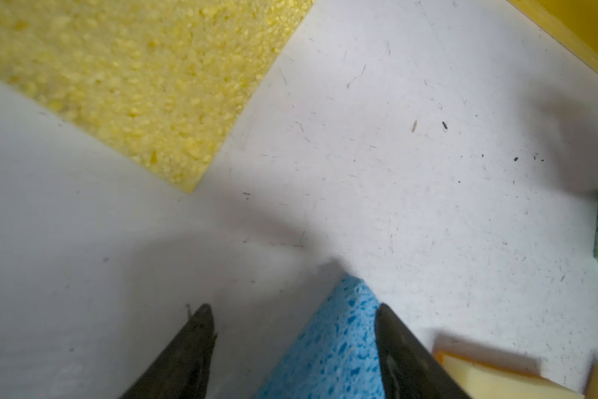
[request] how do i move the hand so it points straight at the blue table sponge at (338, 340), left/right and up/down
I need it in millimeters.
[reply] 20 millimeters to the right, 17 millimeters down
